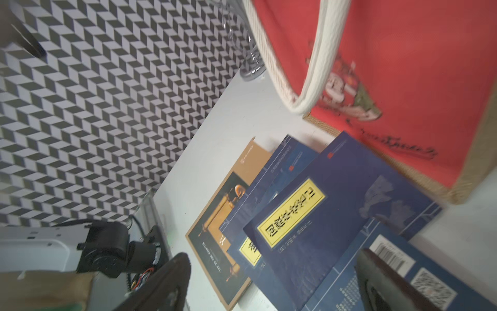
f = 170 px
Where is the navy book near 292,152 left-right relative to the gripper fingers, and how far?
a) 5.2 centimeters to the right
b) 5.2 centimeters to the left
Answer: a
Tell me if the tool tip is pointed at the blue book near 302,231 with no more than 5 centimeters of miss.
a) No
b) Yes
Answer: a
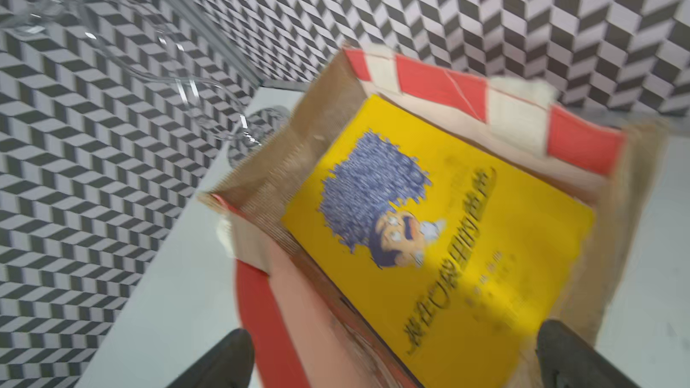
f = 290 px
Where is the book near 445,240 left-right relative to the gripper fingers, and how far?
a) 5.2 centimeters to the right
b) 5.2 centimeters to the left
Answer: a
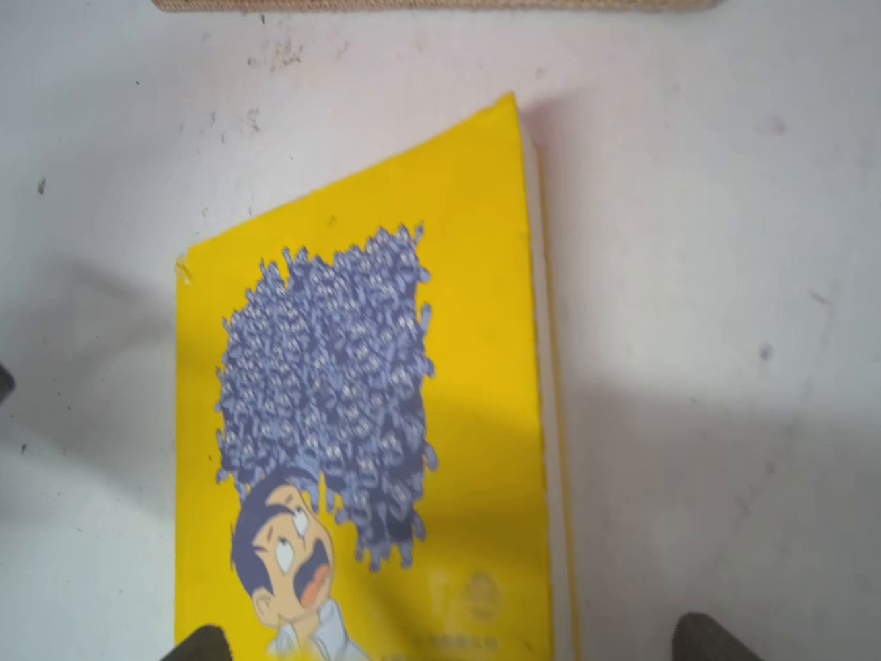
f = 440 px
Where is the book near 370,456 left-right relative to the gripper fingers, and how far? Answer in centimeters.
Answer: 1.2 centimeters to the left
